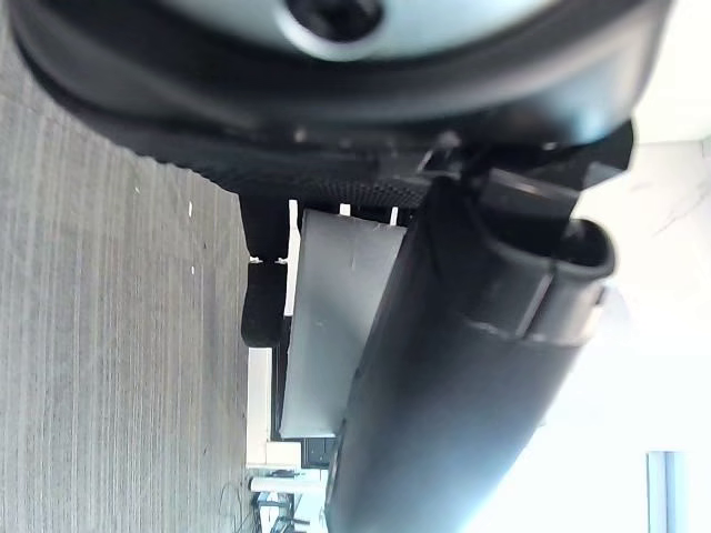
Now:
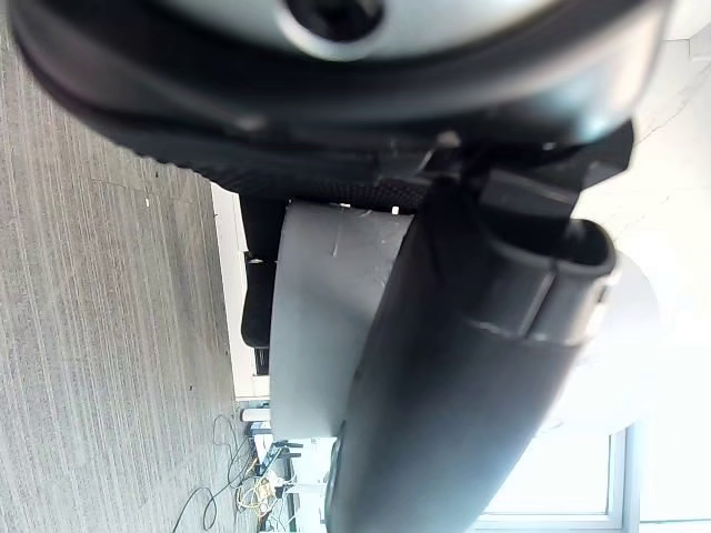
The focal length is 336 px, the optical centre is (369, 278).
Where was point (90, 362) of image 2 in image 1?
[116, 422]
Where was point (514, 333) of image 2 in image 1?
on the gripper
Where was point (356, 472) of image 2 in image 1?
on the gripper
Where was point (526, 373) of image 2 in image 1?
on the gripper
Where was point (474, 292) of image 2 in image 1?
on the gripper
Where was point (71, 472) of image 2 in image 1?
out of view
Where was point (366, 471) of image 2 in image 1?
on the gripper
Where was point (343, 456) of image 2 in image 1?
on the gripper
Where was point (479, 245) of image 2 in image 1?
on the gripper
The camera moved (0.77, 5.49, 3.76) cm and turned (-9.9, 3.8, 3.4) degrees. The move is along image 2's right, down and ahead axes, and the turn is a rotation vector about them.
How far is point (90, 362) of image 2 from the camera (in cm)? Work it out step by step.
Same point in image 1: (116, 422)
Lens distortion: small
Without the rotation = (116, 422) rotated by (9.9, -3.8, -3.4) degrees = (104, 378)
Parallax in y = 378 - 362 = 16 px
Pixels from centre = 378 - 278 = 100 px
Depth = (focal length · move down - pixels from centre · move ahead) / parallax = (336 · 5.49 - 100 · 3.76) / 16 = (1844.64 - 376) / 16 = 1468.64 / 16 = 91.8 cm
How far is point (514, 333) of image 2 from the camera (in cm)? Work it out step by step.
Same point in image 1: it moves with the camera, so can't triangulate
Estimated depth ≈ 5.0 cm
